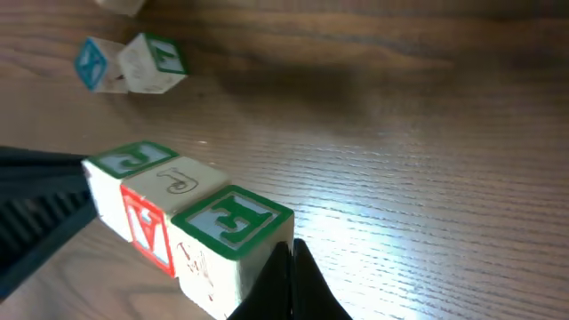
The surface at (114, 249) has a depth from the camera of 28.2 cm.
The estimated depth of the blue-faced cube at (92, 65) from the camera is 21.4 cm.
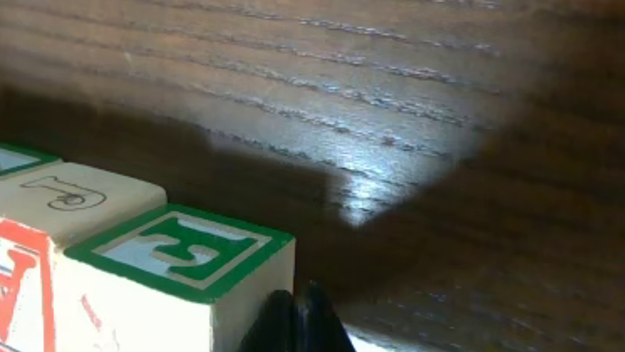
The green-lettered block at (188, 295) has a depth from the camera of 8.2 cm.
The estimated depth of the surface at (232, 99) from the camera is 10.0 cm.
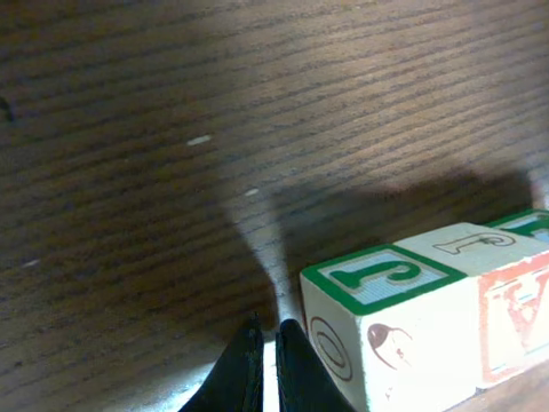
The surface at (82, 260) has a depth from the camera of 8.1 cm.
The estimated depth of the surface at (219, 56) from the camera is 8.5 cm.
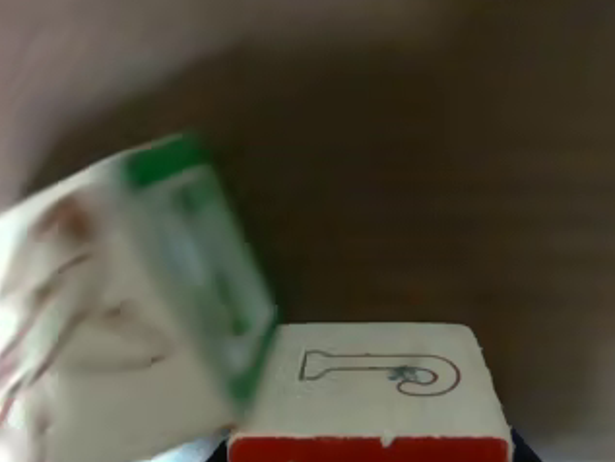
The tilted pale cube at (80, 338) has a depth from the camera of 6.6 cm.
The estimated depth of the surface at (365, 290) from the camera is 9.2 cm.
